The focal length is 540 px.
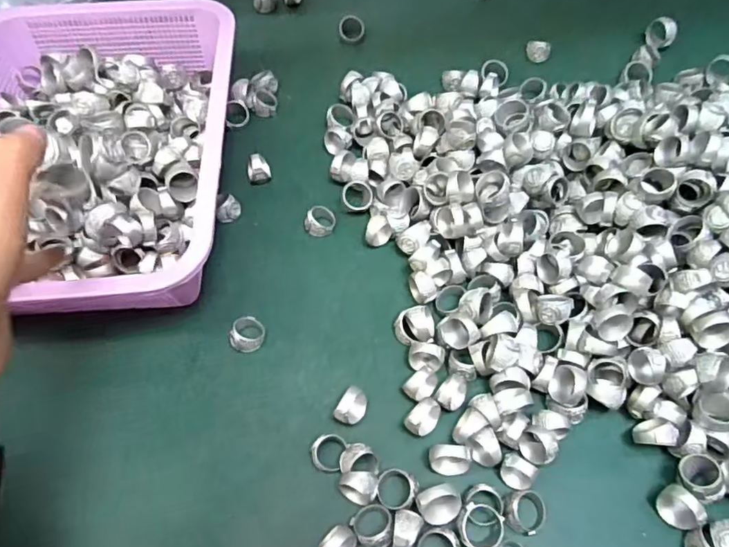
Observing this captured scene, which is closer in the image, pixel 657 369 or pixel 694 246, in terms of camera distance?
pixel 657 369

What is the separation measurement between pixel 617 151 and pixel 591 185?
0.03 metres

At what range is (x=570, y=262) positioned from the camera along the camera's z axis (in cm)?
39.3

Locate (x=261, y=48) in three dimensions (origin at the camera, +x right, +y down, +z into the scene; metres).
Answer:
(-0.107, -0.233, 0.595)

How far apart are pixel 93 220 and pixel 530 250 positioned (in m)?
0.32

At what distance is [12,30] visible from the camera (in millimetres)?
501

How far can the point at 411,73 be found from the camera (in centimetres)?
56.1

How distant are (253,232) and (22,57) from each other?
26.3 centimetres

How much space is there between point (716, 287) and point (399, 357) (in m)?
0.22

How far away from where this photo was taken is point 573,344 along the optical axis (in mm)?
363

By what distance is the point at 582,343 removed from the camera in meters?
0.36

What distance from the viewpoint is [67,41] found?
0.52 metres

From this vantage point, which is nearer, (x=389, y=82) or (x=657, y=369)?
(x=657, y=369)

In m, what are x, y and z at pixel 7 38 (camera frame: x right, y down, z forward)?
(-0.308, -0.200, 0.497)

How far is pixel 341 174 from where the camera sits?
0.47 meters

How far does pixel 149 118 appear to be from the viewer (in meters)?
0.45

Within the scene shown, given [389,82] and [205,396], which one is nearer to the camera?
[205,396]

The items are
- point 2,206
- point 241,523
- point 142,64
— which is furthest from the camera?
point 142,64

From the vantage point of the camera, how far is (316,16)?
62.5 centimetres

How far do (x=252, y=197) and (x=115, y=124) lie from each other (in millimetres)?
118

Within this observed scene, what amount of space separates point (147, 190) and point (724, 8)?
25.30 inches

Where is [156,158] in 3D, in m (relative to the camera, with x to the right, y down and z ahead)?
(-0.159, -0.085, 0.429)

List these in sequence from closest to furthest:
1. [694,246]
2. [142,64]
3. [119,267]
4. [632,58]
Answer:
[694,246], [119,267], [142,64], [632,58]
